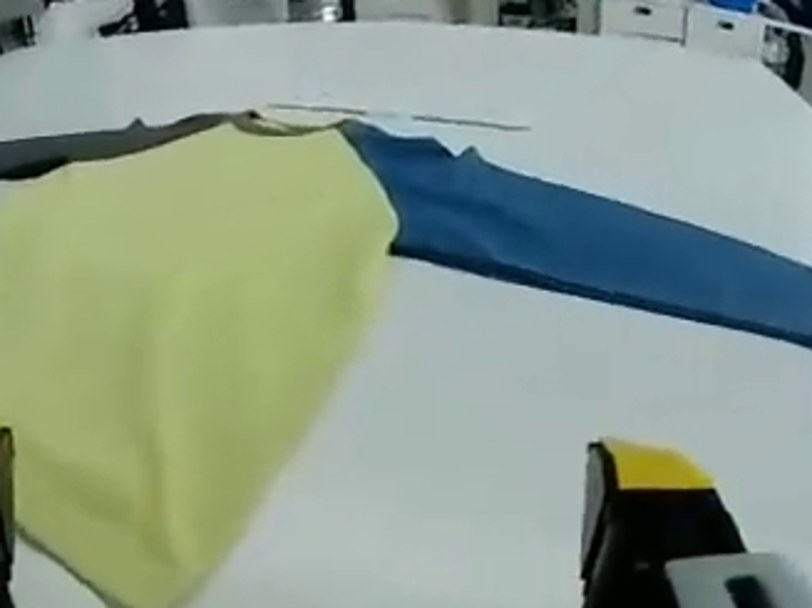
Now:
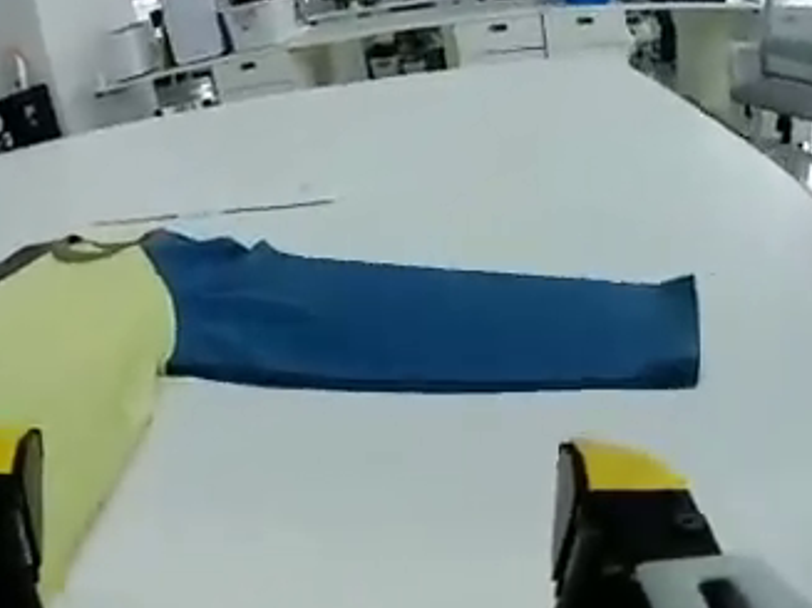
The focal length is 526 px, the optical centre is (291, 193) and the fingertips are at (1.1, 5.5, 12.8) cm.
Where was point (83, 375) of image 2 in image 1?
[288, 243]
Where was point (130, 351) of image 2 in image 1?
[340, 228]
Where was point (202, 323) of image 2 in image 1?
[422, 212]
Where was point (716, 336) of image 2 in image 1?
out of view
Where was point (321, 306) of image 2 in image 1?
[537, 218]
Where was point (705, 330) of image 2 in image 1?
out of view
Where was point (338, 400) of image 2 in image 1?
[562, 302]
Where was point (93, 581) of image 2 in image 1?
[307, 462]
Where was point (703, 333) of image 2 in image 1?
out of view
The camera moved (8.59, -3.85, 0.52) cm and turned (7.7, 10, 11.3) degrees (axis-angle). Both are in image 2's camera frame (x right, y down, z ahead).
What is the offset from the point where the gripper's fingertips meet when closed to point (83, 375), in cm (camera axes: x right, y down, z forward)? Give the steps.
In image 1: (288, 243)
Lens distortion: too large to triangulate
Depth: about 29.8 cm
Right of the camera: about -13.1 cm
Down from the camera: about 11.5 cm
From the fingertips = (right, down, depth) - fingertips = (-13.1, 11.5, 29.8) - (1.1, 5.5, 12.8) = (-14.2, 6.0, 17.0) cm
Between the fingers? no
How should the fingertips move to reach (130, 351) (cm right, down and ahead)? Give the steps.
In image 1: (340, 228)
Lens distortion: too large to triangulate
Depth: about 31.1 cm
Right of the camera: about -10.2 cm
Down from the camera: about 10.0 cm
From the fingertips = (right, down, depth) - fingertips = (-10.2, 10.0, 31.1) - (1.1, 5.5, 12.8) = (-11.3, 4.5, 18.3) cm
Between the fingers? no
